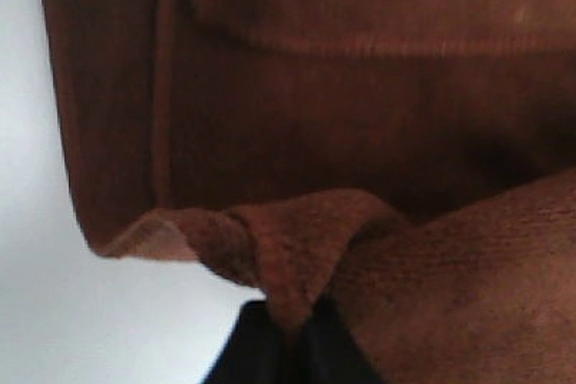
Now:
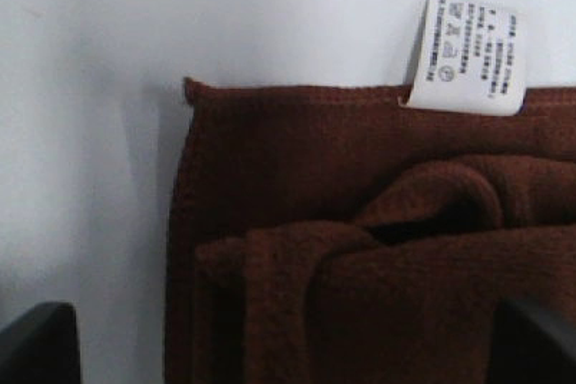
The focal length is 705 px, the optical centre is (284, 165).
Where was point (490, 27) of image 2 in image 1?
out of view
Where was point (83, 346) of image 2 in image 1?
on the gripper
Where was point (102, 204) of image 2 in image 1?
out of view
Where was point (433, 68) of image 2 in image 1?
out of view
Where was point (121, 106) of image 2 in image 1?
out of view
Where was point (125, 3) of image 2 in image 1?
out of view
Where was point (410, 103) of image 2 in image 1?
out of view
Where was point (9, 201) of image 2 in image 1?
out of view
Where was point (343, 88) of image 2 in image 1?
out of view
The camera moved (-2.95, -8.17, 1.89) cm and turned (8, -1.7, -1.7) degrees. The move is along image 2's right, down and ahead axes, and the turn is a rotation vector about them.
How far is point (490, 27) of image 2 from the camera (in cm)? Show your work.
In image 1: out of view, so can't triangulate
Estimated depth ~ 17.8 cm
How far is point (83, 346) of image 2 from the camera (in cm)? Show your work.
In image 1: it moves with the camera, so can't triangulate
Estimated depth ~ 10.8 cm
